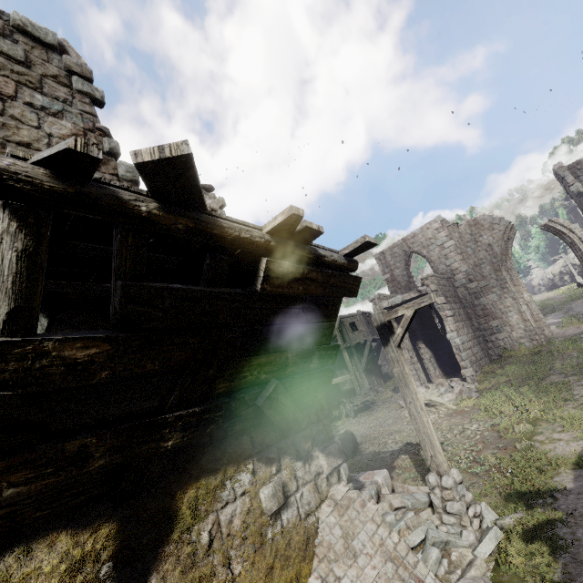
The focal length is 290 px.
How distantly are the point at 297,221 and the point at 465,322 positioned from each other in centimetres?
1908

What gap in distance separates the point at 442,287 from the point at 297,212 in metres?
18.0

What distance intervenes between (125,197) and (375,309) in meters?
17.9

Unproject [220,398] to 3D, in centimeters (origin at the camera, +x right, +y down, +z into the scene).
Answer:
(-97, 147, 402)

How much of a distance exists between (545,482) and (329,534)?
5.13 metres

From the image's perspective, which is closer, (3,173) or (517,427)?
(3,173)

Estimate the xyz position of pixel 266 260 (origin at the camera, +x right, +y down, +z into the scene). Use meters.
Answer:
(-0.33, -0.40, 3.79)

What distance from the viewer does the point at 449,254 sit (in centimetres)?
2130

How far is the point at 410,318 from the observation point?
21.2 ft

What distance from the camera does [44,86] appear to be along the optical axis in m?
4.74

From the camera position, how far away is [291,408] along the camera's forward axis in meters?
5.20

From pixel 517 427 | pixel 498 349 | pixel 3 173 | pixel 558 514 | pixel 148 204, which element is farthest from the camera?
pixel 498 349

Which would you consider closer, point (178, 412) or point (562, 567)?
point (178, 412)

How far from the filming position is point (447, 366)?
21.3 m

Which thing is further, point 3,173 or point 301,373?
point 301,373

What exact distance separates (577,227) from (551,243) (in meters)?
63.2

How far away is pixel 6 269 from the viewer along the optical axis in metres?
2.17

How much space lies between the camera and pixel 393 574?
4.57m

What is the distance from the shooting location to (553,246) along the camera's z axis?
2539 inches

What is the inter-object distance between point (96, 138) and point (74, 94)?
3.02ft

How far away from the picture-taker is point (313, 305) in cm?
516

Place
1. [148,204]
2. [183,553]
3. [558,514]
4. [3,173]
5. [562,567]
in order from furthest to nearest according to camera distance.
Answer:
[558,514] → [562,567] → [183,553] → [148,204] → [3,173]

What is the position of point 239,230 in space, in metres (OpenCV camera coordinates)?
(-0.63, -0.73, 3.50)
